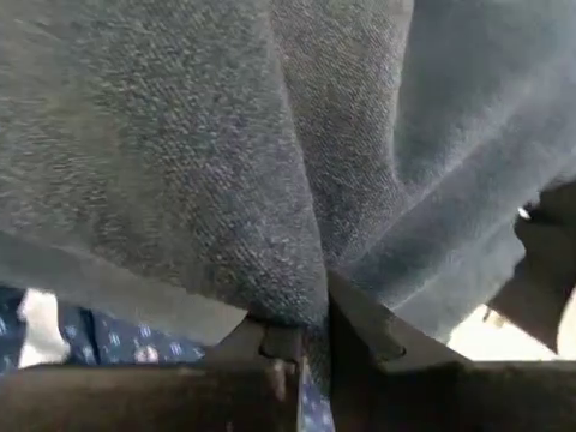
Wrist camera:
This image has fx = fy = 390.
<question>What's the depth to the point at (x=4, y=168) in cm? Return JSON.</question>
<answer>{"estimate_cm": 8.1}</answer>
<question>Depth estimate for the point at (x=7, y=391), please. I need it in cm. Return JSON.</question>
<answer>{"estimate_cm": 3.4}</answer>
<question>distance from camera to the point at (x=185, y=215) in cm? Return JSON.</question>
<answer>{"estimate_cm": 8.4}</answer>
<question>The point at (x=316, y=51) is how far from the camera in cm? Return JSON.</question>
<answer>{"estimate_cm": 10.8}</answer>
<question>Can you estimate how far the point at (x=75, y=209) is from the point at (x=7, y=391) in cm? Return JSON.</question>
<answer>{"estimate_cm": 5.9}</answer>
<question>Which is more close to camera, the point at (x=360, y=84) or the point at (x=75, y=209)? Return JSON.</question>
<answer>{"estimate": "point at (x=75, y=209)"}</answer>
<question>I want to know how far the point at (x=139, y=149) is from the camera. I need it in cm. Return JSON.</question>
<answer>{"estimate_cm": 8.3}</answer>
